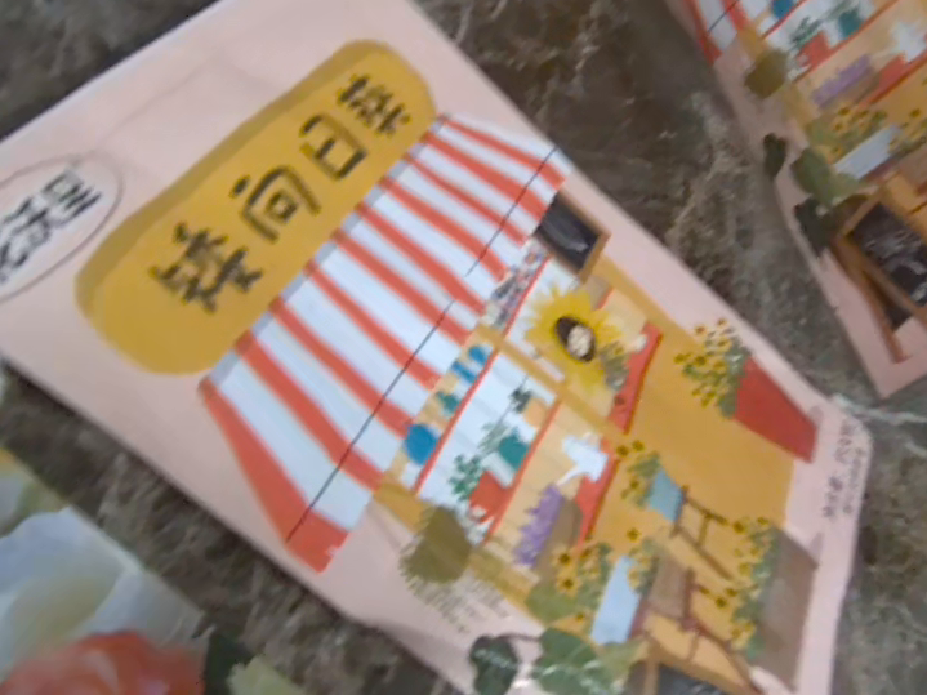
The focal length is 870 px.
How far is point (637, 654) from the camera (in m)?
0.16
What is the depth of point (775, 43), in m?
0.24
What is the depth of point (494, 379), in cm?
16.7
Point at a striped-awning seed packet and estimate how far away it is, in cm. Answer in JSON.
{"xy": [285, 250], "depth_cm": 15.2}
